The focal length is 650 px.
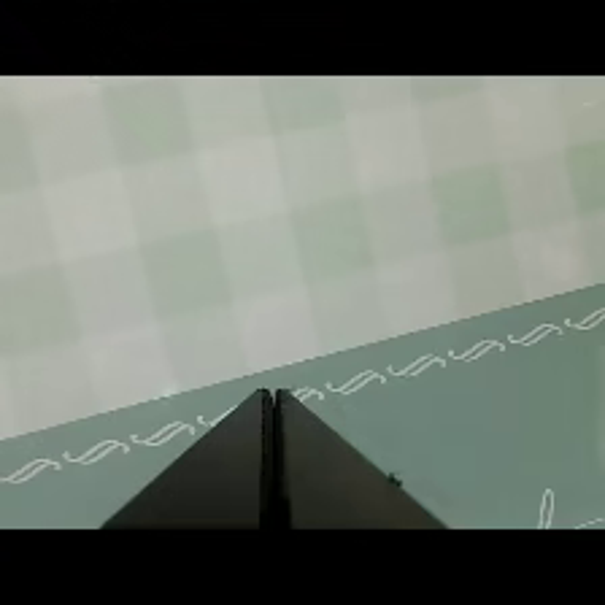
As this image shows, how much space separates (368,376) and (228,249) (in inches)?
4.00

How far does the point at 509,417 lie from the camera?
0.364 metres

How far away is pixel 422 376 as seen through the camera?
0.355 meters

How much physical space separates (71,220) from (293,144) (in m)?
0.119

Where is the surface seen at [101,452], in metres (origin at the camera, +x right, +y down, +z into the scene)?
(-0.092, 0.071, 0.332)

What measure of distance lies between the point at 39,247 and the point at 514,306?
25.5 cm

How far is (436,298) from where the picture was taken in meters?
0.354

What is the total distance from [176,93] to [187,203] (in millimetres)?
56

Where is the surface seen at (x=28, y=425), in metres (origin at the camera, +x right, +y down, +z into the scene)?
(-0.127, 0.057, 0.326)

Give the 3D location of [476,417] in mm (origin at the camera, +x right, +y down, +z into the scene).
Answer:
(108, 58, 361)

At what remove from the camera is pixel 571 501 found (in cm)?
37.2

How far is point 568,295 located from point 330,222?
14.3cm

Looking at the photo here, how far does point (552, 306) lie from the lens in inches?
14.36

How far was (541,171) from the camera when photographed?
35.8 cm

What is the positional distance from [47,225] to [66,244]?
0.013 meters

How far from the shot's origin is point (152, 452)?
336 millimetres

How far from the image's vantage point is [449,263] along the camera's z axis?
0.354 meters

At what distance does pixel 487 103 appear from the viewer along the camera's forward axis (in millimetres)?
351
